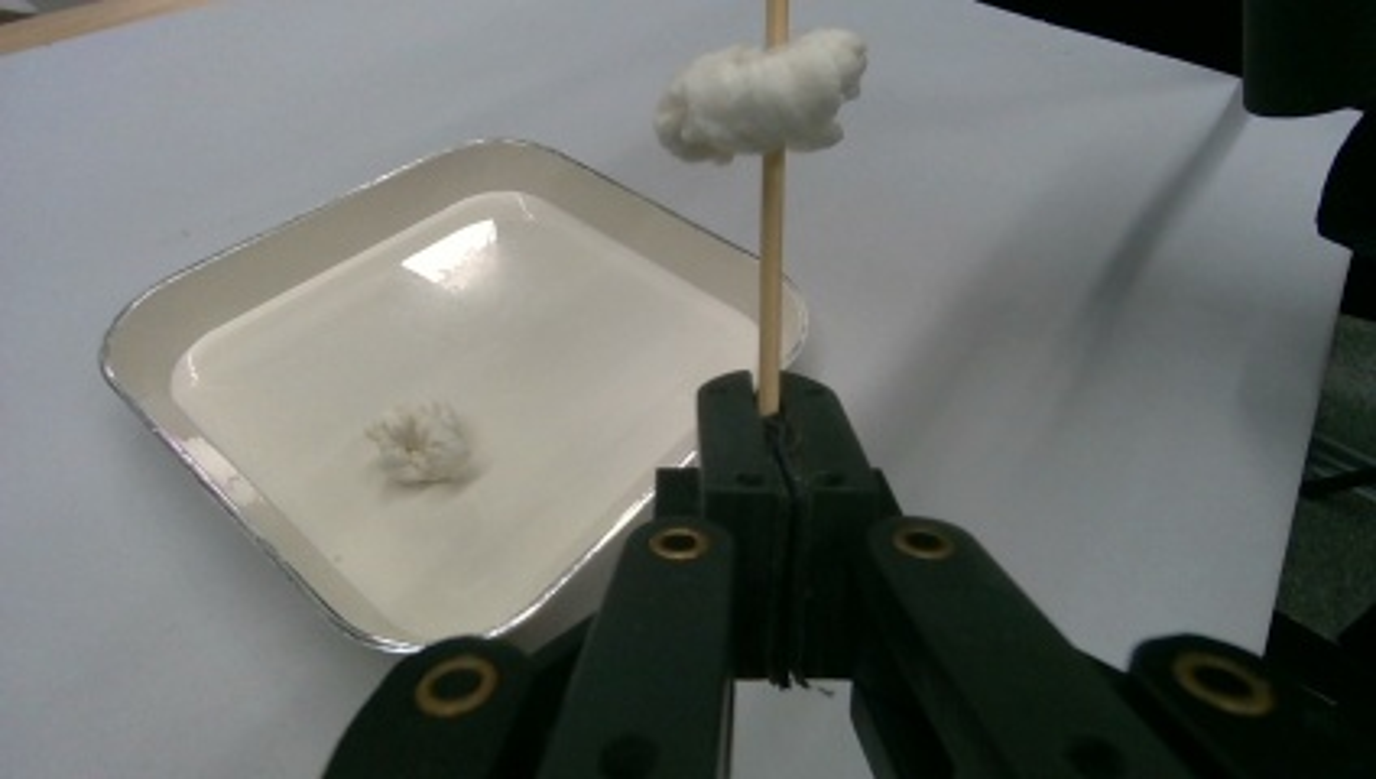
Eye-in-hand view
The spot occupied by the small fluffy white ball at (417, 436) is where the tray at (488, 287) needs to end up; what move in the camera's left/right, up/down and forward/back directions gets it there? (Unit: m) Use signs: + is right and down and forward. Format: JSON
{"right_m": 0.00, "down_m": 0.04, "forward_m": -0.06}

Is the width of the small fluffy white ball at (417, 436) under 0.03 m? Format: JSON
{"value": true}

